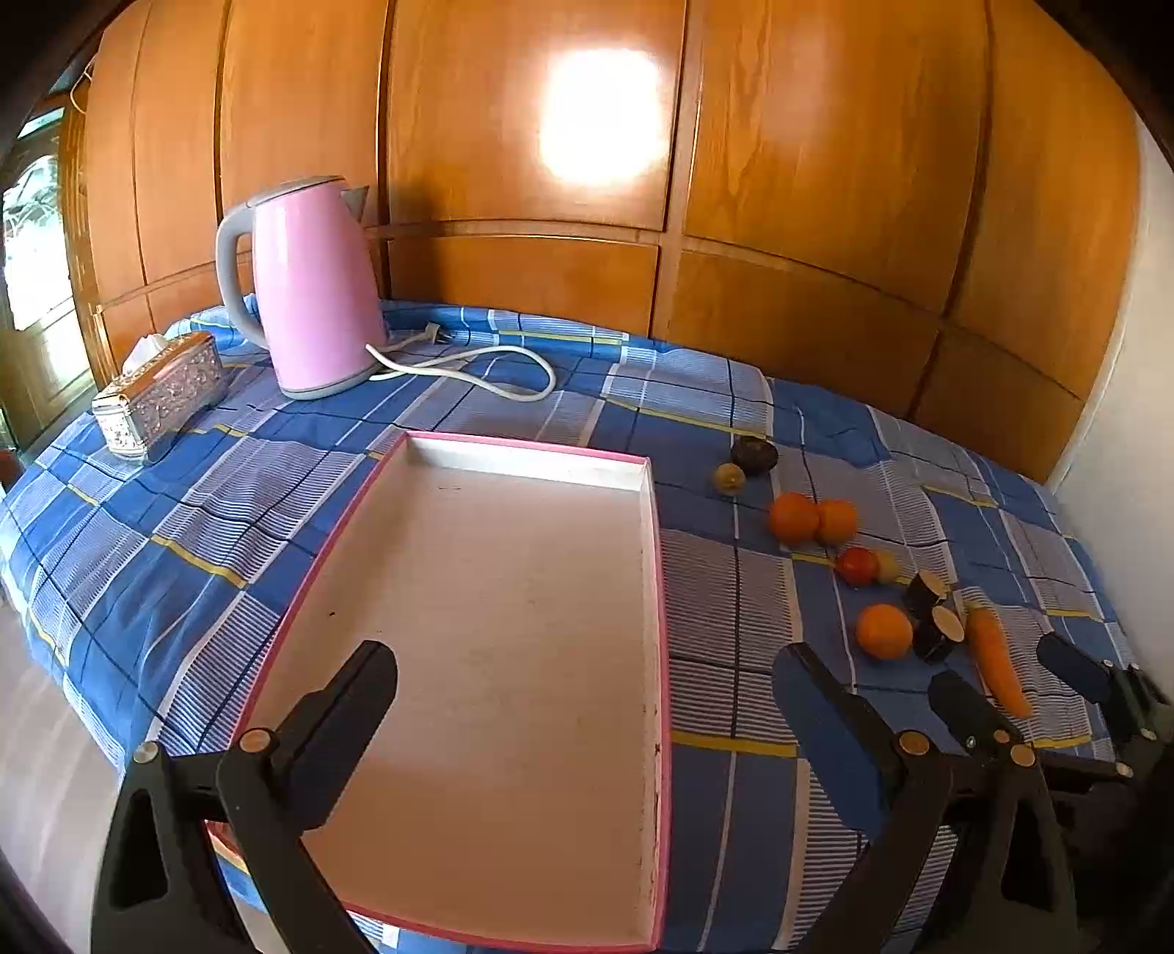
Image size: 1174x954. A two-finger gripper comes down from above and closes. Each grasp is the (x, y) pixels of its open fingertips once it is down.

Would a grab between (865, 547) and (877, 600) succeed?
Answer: Yes

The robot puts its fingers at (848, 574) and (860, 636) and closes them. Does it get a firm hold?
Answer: No

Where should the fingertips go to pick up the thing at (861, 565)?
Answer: [[866, 545], [887, 600]]

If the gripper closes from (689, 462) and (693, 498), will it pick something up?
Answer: No

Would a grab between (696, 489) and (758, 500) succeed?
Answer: No

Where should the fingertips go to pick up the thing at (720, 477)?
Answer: [[696, 477], [756, 490]]

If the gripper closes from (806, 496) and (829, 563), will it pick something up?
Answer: Yes

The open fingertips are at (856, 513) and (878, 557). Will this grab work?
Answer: No

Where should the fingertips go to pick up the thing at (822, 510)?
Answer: [[767, 505], [801, 549]]

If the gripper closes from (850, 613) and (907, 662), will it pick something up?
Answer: Yes

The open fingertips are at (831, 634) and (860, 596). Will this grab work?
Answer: No

